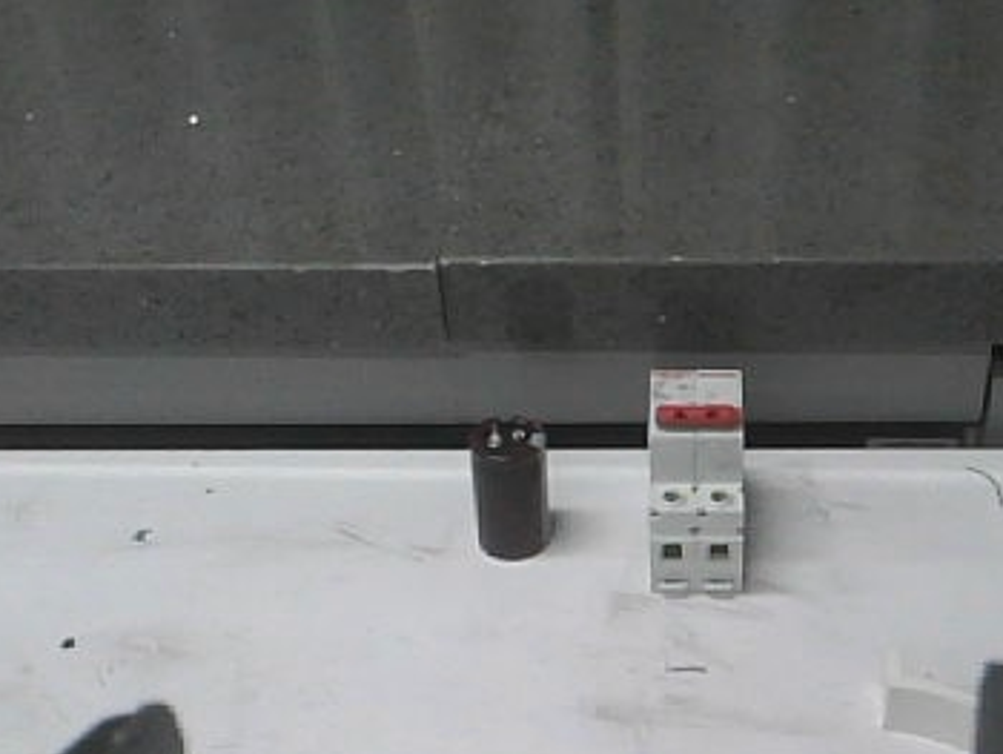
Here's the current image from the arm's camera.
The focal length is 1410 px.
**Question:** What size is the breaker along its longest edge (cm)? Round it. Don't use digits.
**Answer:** eight centimetres

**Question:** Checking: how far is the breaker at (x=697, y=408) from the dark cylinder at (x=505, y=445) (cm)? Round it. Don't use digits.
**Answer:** eight centimetres

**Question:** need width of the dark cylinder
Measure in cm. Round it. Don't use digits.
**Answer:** three centimetres

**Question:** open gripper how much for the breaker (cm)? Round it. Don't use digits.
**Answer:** three centimetres

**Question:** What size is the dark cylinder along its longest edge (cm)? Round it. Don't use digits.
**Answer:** six centimetres

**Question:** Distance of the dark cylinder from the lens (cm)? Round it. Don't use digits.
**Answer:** fifty-four centimetres

